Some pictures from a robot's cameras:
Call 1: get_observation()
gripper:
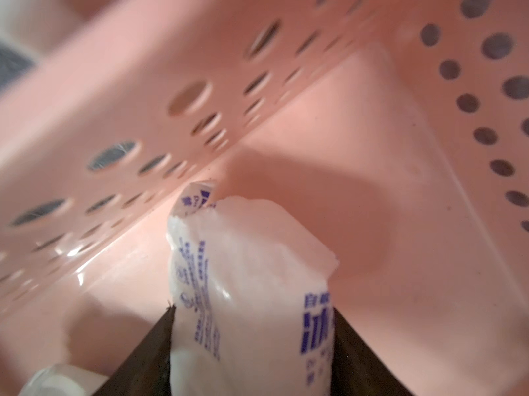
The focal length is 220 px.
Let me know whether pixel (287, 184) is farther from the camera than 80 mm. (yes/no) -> yes
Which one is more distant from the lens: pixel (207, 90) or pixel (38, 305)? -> pixel (38, 305)
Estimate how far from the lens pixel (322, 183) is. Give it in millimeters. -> about 106 mm
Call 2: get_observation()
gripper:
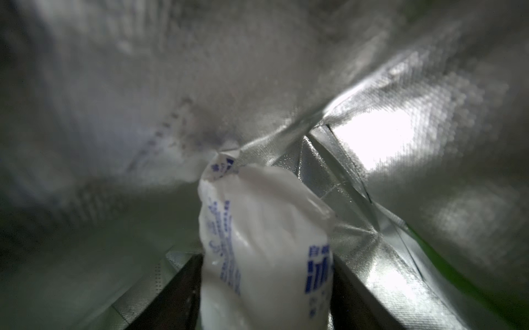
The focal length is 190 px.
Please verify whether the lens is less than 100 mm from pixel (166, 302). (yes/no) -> yes
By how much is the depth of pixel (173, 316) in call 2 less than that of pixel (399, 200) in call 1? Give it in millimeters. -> 39 mm
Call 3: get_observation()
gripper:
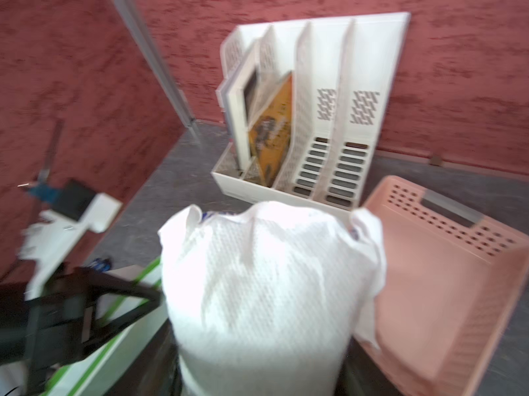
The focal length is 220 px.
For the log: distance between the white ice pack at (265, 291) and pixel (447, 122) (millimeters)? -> about 585 mm
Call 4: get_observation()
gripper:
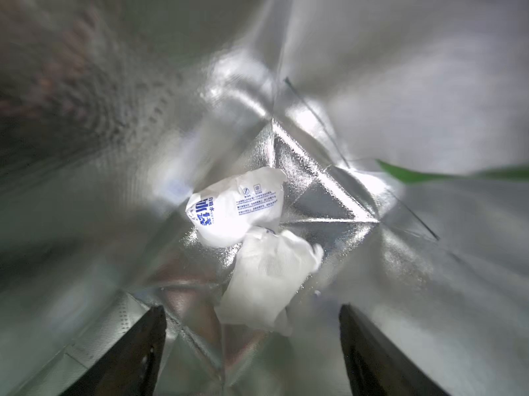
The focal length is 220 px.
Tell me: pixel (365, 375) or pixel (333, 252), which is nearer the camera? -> pixel (365, 375)
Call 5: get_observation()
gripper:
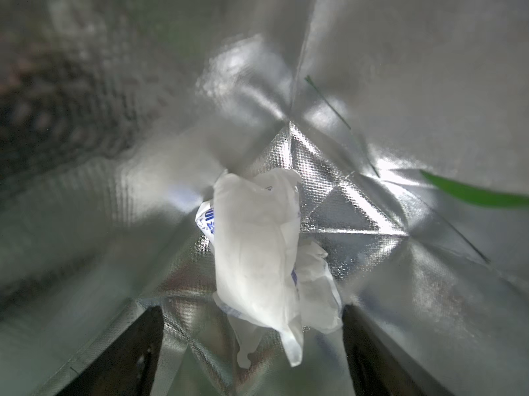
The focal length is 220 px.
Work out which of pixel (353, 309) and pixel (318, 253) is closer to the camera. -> pixel (353, 309)
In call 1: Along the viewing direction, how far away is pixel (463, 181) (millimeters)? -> about 107 mm
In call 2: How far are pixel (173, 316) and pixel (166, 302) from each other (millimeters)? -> about 6 mm
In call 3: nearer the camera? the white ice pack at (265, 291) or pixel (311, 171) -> the white ice pack at (265, 291)
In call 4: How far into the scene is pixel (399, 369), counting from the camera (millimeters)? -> about 75 mm
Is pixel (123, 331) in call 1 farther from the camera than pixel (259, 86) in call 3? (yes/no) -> no
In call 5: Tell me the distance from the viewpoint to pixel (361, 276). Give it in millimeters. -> about 227 mm
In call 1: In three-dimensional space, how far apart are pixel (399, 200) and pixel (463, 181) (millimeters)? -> about 27 mm
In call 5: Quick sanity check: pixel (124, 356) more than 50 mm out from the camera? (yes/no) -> yes
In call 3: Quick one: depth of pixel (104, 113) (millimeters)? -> about 583 mm
